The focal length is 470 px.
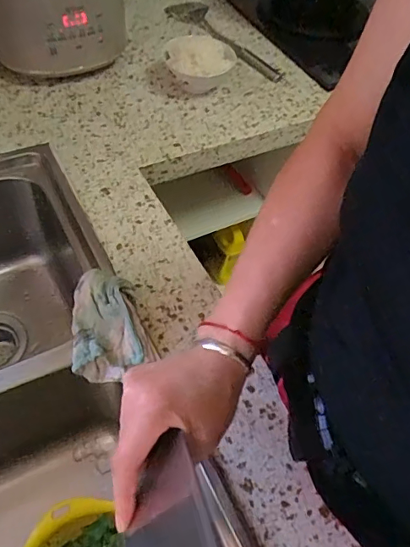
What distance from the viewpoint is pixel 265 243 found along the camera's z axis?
37.9 centimetres

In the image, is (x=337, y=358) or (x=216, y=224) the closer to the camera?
(x=337, y=358)

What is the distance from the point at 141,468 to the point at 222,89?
0.717 m

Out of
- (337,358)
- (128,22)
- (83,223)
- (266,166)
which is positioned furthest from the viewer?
(266,166)

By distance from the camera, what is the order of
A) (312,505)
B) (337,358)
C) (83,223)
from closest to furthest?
1. (337,358)
2. (312,505)
3. (83,223)

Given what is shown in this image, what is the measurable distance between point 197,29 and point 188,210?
39.5 cm

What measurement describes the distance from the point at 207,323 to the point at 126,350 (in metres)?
0.176

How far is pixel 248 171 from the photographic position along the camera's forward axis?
1054mm

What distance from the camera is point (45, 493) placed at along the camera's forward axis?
64.0 centimetres

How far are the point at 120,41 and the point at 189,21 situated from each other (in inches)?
9.70

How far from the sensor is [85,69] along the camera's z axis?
81.7 cm

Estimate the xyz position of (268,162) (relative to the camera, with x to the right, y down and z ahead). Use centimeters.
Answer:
(14.4, -25.4, 107.9)

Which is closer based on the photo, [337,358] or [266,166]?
[337,358]

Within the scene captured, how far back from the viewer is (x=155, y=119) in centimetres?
79.3

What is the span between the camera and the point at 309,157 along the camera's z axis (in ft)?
1.257

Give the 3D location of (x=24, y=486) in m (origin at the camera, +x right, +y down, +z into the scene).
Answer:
(-0.239, 0.281, 0.634)

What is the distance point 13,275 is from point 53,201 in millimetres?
209

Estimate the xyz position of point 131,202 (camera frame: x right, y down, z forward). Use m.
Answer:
(-0.106, -0.102, 0.677)

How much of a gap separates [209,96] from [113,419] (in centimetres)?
56.9

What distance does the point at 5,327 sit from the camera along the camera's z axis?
774 mm

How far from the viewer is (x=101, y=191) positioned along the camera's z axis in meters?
0.684

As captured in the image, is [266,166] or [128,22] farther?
[266,166]

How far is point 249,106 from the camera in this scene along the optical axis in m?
0.855
